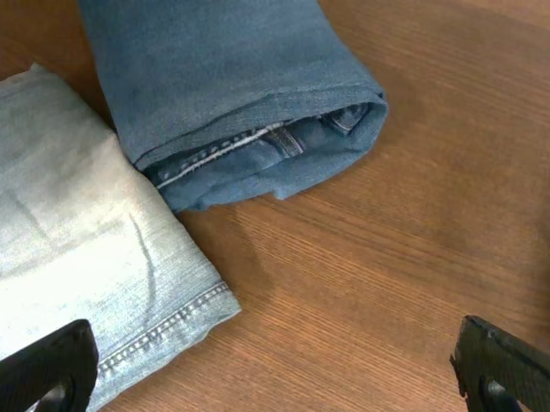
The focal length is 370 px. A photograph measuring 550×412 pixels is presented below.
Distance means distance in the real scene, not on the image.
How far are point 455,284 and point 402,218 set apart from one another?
0.062 m

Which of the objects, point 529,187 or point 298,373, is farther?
point 529,187

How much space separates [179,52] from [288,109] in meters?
0.099

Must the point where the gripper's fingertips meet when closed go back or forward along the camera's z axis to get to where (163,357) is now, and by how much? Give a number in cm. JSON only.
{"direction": "forward", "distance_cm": 13.5}

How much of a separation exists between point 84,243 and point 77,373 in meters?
0.182

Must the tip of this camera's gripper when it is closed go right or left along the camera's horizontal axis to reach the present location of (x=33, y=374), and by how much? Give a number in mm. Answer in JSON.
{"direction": "left", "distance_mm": 47}

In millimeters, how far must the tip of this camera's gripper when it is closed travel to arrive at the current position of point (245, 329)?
182

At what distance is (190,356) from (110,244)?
0.316 ft

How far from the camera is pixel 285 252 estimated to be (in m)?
0.285

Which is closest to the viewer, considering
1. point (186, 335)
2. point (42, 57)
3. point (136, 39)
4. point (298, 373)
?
point (186, 335)

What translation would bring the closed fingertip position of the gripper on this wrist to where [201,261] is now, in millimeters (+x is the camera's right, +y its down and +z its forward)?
(-49, 3, 154)

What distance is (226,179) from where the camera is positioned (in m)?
0.273

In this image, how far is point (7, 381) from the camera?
6.5 cm

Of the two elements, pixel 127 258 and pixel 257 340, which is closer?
pixel 127 258

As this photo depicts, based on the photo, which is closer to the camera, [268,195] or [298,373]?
[298,373]

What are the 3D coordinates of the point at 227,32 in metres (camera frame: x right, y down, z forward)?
(-0.036, -0.133, 0.285)

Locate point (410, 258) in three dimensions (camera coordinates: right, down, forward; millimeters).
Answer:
(103, 40, 280)

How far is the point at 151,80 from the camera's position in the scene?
27.6cm

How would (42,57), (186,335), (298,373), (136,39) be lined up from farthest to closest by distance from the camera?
(42,57) > (136,39) > (298,373) > (186,335)

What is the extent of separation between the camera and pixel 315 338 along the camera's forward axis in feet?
0.865

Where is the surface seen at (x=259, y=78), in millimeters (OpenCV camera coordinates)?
(-11, -89, 260)

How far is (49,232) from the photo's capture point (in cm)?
25.2

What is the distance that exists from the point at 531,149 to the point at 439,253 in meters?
0.125

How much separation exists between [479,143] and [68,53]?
1.256ft

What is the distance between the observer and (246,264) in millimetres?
283

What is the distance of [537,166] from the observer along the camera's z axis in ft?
0.987

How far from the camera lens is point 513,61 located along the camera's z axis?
1.101 ft
